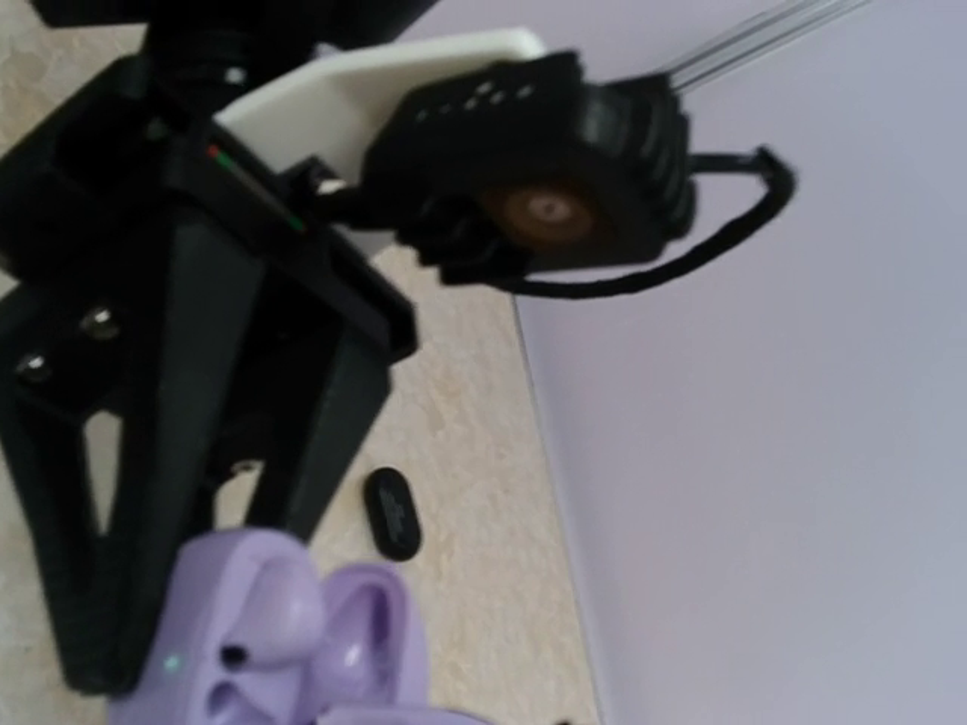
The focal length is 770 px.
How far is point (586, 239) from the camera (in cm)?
12.9
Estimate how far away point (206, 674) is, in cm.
10.2
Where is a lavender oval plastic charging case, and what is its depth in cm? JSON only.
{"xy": [263, 642], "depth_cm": 10.6}
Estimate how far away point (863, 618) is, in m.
0.624
